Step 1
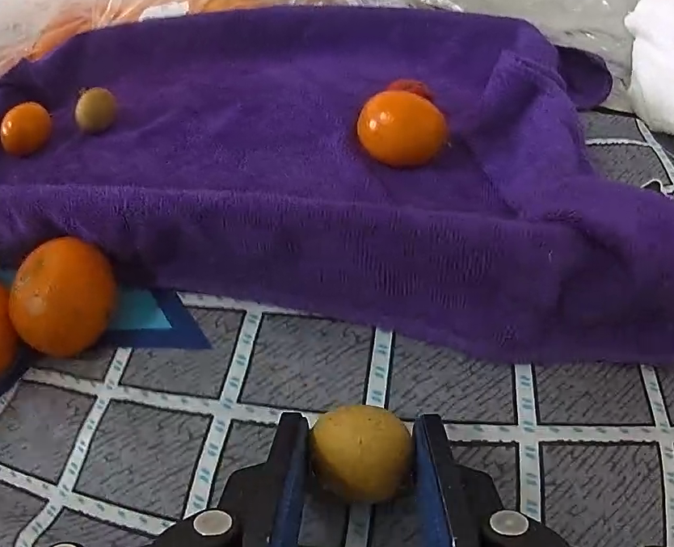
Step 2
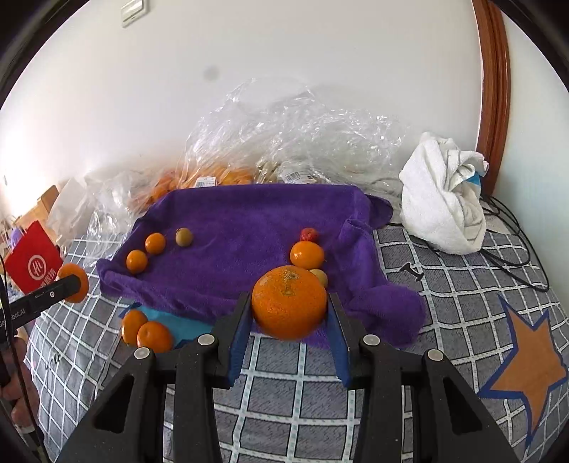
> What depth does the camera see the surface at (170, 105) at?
around 37.1 cm
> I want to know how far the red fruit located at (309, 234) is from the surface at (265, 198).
around 11.3 cm
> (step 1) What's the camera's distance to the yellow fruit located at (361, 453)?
around 10.3 cm
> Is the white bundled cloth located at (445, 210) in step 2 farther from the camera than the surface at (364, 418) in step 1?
yes
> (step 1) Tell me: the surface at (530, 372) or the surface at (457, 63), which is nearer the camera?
the surface at (530, 372)
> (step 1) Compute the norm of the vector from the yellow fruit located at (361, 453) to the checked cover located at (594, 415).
around 7.1 cm
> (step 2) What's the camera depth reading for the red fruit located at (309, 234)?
around 25.7 cm
